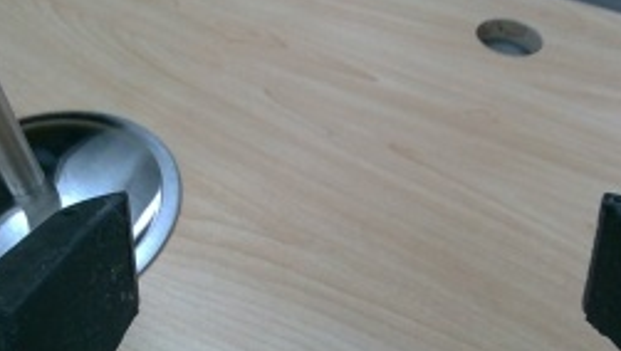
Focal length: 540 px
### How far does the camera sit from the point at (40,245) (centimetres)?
7.5 cm

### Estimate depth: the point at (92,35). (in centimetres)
39.1 cm

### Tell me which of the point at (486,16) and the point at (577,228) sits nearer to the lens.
The point at (577,228)

